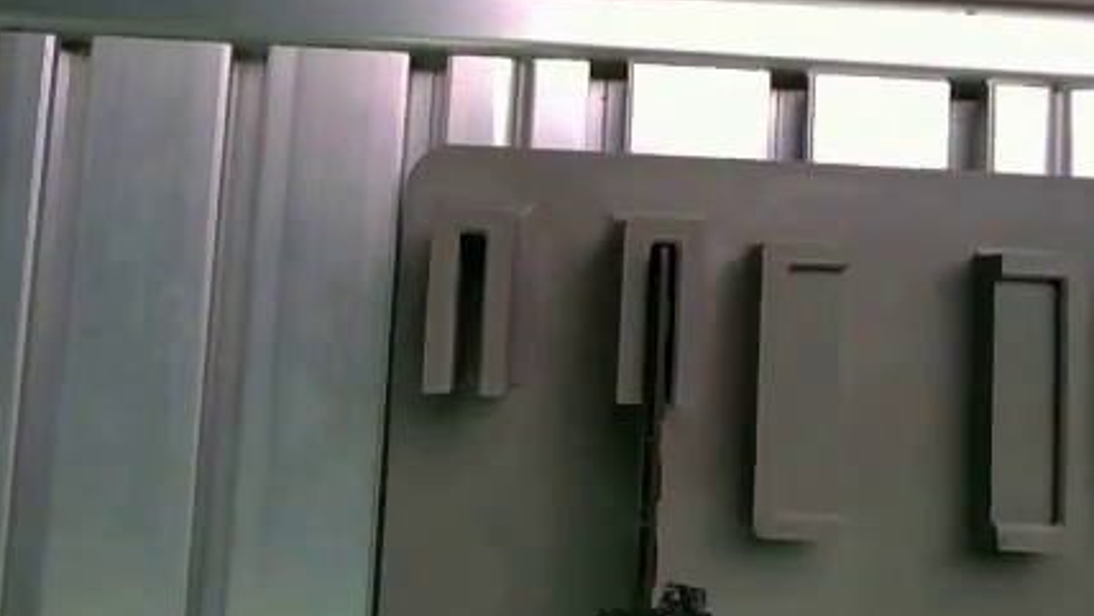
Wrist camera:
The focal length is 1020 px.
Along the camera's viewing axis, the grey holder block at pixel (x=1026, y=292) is 20 centimeters out.
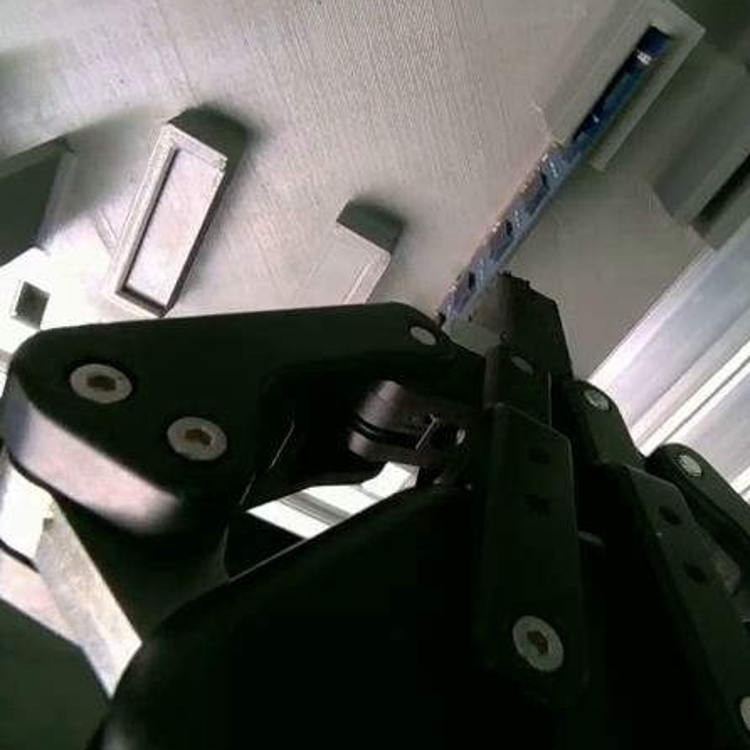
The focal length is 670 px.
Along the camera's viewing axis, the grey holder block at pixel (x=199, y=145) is 16 centimeters out.
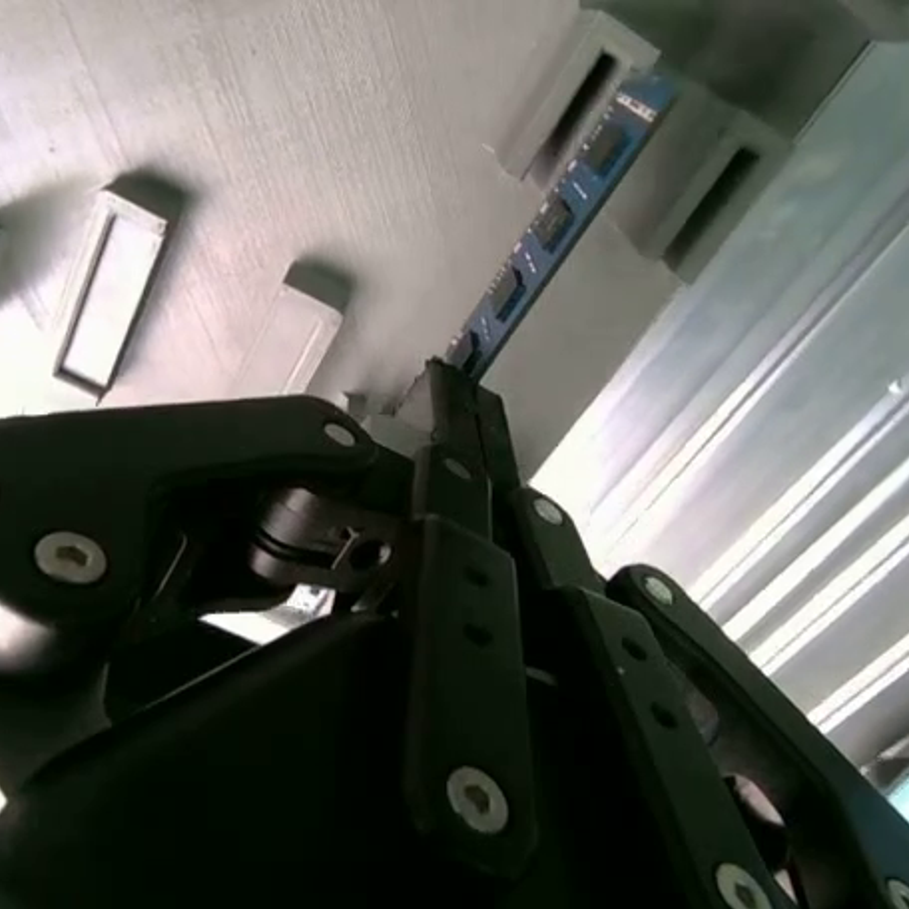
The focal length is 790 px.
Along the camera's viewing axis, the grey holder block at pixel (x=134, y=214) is 19 centimeters out.
